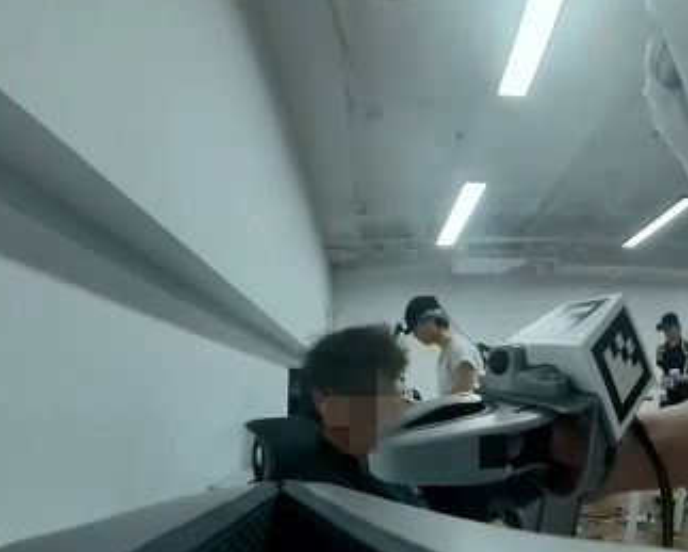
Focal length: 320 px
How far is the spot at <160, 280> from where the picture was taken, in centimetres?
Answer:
approximately 90.0 cm
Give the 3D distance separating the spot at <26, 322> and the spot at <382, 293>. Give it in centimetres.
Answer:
approximately 501.5 cm
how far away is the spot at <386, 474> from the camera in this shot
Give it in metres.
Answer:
approximately 0.156 m
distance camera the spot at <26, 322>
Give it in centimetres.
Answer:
approximately 41.4 cm
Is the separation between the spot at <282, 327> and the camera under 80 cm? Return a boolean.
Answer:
false
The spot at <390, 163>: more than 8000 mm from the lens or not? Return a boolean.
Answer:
false
